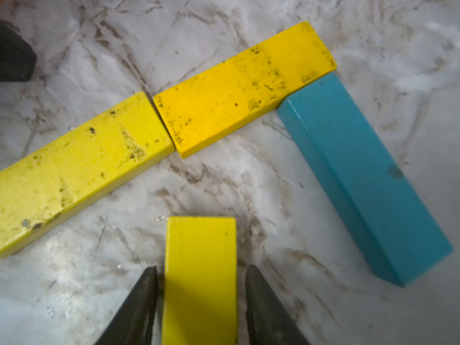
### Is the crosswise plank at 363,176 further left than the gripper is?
no

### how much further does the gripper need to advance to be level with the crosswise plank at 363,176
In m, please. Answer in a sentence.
Counting only the direction the gripper points, the crosswise plank at 363,176 is ahead of the jaw tips by 0.021 m.

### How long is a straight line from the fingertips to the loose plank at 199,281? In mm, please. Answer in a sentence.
The straight-line distance between the gripper tips and the loose plank at 199,281 is 10 mm.

